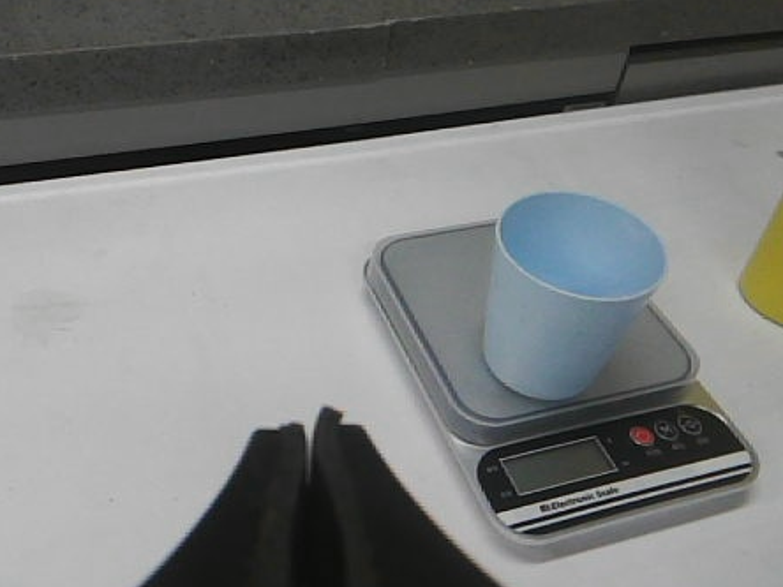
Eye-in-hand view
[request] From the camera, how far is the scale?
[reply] Approximately 0.44 m.
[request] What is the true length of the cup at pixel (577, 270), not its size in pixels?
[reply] Estimated 0.10 m.
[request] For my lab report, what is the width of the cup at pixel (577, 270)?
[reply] About 0.07 m across.
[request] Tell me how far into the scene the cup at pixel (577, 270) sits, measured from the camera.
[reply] Estimated at 0.44 m.
